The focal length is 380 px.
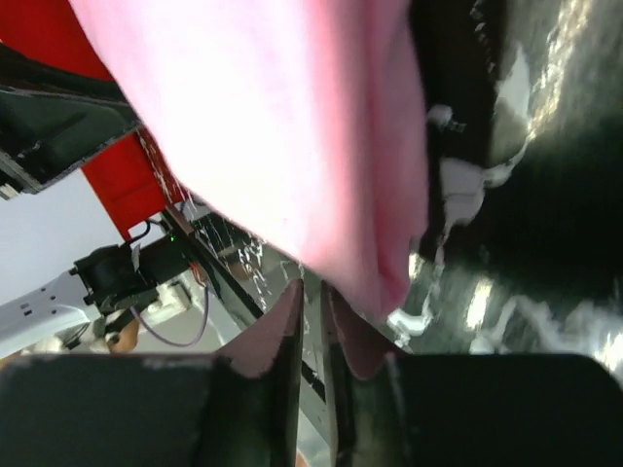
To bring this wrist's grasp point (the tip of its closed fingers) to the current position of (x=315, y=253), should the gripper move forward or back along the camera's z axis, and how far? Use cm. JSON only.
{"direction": "back", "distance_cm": 2.8}

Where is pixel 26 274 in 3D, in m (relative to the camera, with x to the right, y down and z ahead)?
(-0.585, 0.075, 0.764)

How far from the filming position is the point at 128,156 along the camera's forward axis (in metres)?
0.493

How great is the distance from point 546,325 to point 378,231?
4.9 cm

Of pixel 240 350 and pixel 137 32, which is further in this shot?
pixel 137 32

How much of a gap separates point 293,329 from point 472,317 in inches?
2.37

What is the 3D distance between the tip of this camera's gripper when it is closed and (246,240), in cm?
15.9

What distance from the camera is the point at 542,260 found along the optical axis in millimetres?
88

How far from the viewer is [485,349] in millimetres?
122

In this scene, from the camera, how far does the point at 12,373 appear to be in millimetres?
34

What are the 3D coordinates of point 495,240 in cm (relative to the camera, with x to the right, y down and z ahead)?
(4.6, 0.1, 9.7)

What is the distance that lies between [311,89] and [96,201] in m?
0.842

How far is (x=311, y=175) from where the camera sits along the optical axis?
100mm

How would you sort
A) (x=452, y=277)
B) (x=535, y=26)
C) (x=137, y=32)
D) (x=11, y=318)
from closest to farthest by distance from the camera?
1. (x=535, y=26)
2. (x=452, y=277)
3. (x=137, y=32)
4. (x=11, y=318)

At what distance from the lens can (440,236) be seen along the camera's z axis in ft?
0.373

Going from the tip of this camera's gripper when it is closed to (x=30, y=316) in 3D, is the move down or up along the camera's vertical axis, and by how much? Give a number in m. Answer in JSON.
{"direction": "down", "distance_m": 0.077}

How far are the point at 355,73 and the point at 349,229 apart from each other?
0.040 m

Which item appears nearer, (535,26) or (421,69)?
(535,26)

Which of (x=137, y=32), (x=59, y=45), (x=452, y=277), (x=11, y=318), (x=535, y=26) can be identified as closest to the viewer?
(x=535, y=26)

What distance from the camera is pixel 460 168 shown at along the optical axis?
0.311 feet

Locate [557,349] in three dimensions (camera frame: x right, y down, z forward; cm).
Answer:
(6.3, 2.9, 9.8)

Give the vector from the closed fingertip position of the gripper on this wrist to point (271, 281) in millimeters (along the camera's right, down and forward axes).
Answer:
(-33, 15, 150)

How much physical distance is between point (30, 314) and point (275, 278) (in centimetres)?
37.2

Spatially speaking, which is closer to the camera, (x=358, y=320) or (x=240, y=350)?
(x=240, y=350)

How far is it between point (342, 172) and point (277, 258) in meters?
0.169

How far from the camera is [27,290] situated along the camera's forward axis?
2.553 ft

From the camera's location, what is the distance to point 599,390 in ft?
0.107
